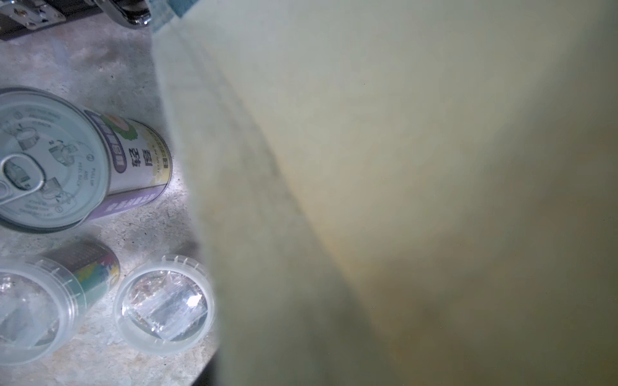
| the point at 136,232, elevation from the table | 0 in |
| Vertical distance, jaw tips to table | 5 in |
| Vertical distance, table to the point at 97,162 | 3 in |
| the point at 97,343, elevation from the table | 0 in |
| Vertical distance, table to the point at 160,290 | 2 in |
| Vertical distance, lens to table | 9 in |
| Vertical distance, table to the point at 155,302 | 2 in |
